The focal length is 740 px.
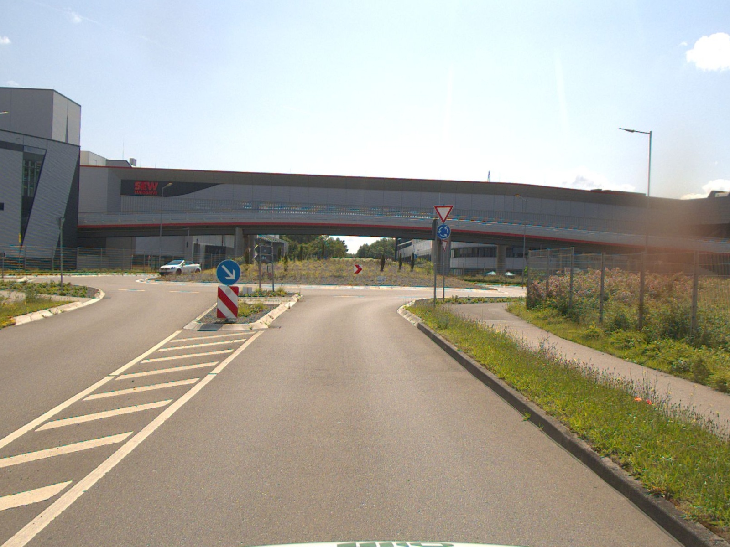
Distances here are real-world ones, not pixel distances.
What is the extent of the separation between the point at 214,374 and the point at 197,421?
314 centimetres

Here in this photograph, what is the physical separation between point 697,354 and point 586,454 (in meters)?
6.82

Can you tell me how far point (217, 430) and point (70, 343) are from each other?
8.27 metres

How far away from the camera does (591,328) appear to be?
1795 centimetres

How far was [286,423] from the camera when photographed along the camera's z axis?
7058 mm

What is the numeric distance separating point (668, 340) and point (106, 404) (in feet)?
35.1

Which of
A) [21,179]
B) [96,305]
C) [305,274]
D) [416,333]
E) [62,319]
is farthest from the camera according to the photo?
[21,179]

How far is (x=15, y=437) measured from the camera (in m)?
6.40

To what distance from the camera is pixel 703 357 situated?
1180cm

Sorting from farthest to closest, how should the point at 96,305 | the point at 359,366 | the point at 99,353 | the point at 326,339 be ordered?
the point at 96,305, the point at 326,339, the point at 99,353, the point at 359,366

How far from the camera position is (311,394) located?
8.74 m

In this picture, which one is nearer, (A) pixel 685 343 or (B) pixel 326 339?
(A) pixel 685 343

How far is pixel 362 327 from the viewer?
1814 cm

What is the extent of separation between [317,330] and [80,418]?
994 cm

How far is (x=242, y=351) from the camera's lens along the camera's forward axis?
42.1 ft

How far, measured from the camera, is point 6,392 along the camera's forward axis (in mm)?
8568

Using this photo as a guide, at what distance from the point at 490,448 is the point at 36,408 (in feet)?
15.7

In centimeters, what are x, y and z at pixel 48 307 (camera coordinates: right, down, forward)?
(-930, 93, 2151)

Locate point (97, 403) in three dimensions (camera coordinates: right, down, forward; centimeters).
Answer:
(-290, 134, 798)

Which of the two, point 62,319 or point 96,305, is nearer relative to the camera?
point 62,319

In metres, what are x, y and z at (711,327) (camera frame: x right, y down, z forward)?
(6.31, 0.93, 13.52)

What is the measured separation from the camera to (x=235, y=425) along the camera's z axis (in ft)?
22.9

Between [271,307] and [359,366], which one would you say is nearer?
[359,366]
